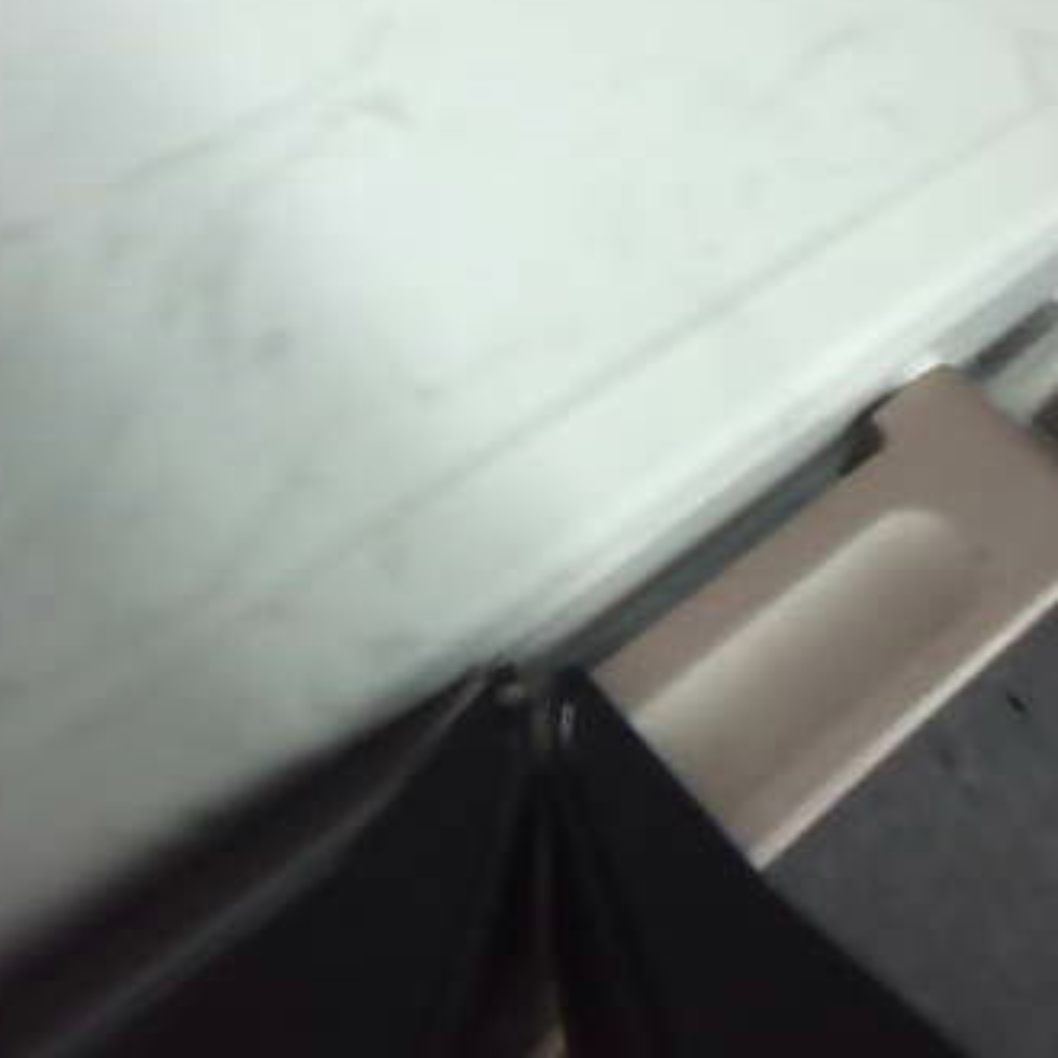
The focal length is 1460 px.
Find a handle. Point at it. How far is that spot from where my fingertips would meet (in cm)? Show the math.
Where the fingertips would meet: at (540, 659), depth: about 13.3 cm
Handle: at (876, 635), depth: about 13.9 cm
Ahead = object depth - fingertip depth = 13.9 - 13.3 = 0.6 cm
Right of the fingertips: about 3.2 cm
Down from the fingertips: about -0.1 cm
Total distance = sqrt(ahead^2 + right^2 + down^2) = sqrt(0.6^2 + 3.2^2 + (-0.1)^2) = 3.3 cm
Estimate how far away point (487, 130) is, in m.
0.145
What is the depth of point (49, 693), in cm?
11.1
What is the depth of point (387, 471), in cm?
12.5
